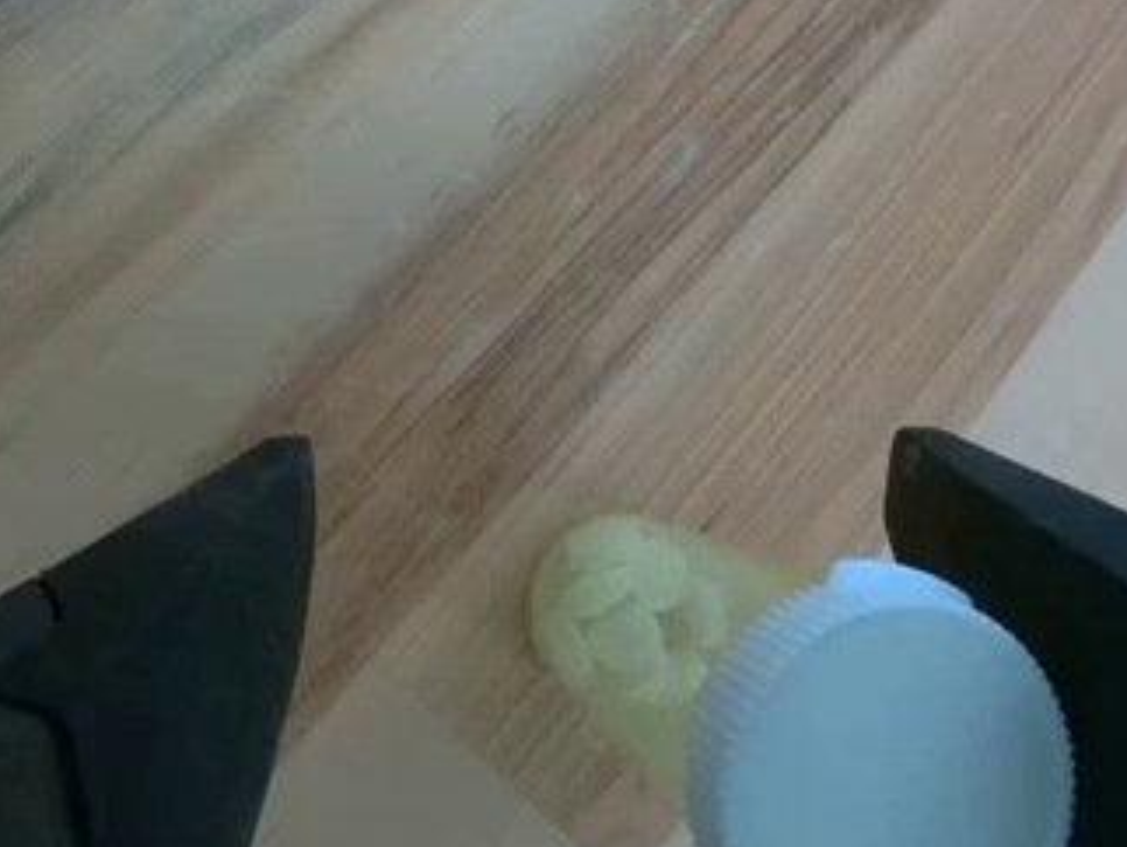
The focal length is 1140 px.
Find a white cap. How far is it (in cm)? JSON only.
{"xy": [880, 743], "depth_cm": 7.0}
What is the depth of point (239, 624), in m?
0.083
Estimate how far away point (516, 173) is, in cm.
13.4
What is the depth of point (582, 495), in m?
0.135
